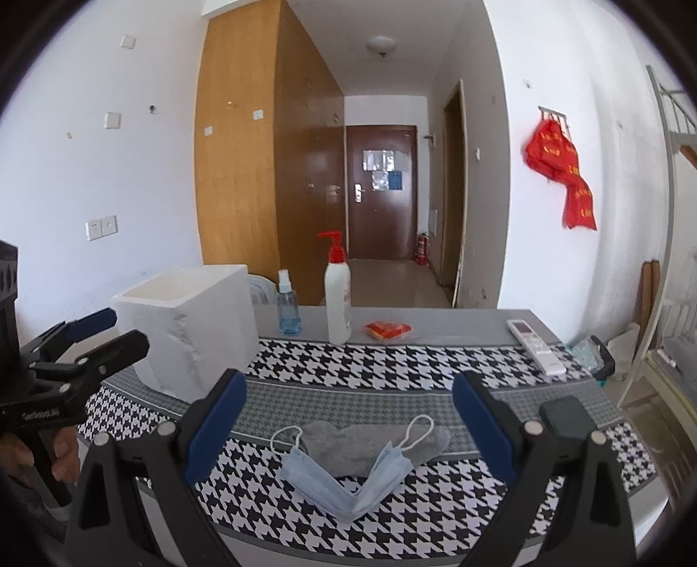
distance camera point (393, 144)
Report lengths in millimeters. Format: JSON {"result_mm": 3291}
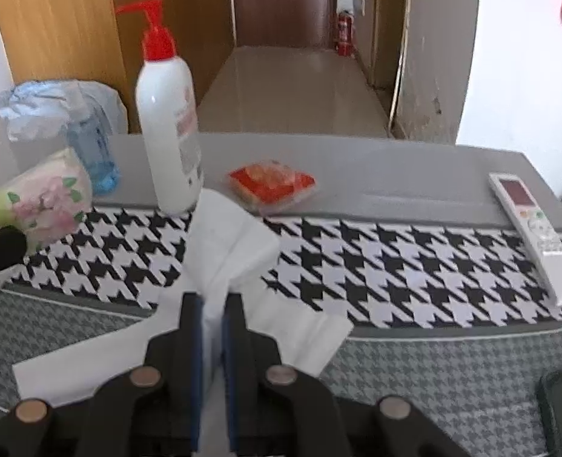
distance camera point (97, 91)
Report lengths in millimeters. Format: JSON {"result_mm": 1182}
